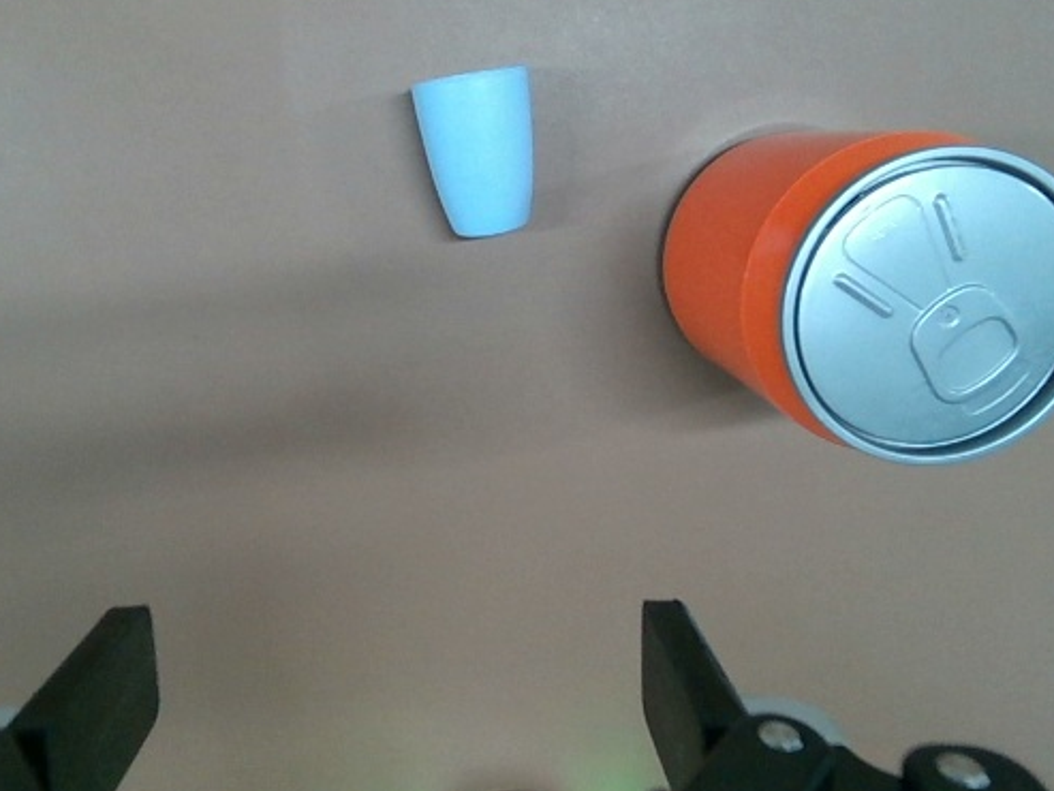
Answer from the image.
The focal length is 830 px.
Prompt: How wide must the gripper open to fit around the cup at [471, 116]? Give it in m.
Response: roughly 0.068 m

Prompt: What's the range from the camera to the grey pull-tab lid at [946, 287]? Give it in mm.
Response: roughly 413 mm

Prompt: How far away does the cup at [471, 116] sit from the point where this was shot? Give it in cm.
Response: roughly 52.5 cm

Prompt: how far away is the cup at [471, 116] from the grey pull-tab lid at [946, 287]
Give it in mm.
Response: roughly 284 mm

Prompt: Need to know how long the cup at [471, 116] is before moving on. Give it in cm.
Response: roughly 10.6 cm

